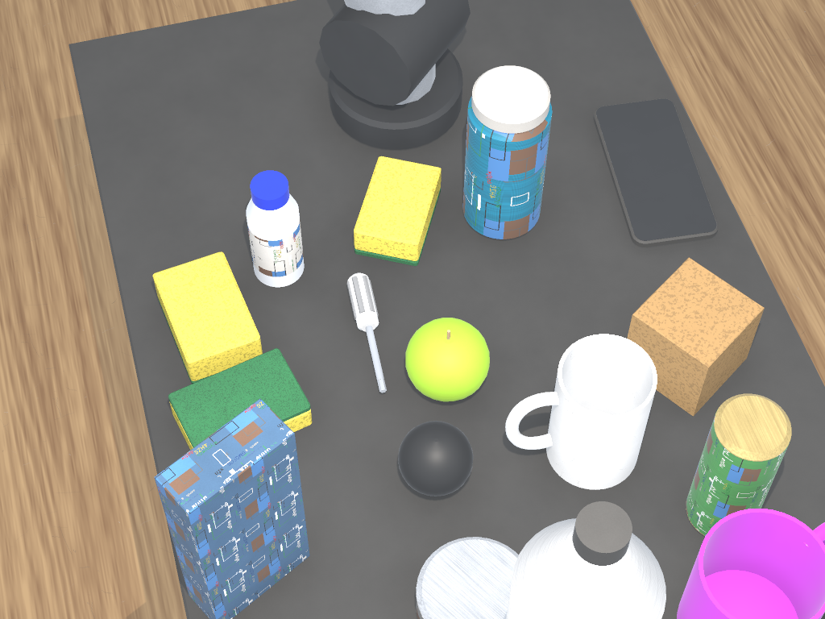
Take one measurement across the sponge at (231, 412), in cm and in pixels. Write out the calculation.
Actual size ≈ 9.6 cm
Edges: (182, 433), (298, 384)
Size in the image = sqrt((298 - 182)^2 + (433 - 384)^2) = 126 px
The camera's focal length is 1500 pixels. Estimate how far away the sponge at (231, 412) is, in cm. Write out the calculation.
Distance = focal length * actual size / size in the image = 1500 * 9.6 / 126 = 114.3 cm
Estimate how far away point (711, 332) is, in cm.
114.3
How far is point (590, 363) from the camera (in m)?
1.13
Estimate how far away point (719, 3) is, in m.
2.39
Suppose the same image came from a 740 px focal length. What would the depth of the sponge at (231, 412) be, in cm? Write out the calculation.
Distance = focal length * actual size / size in the image = 740 * 9.6 / 126 = 56.4 cm
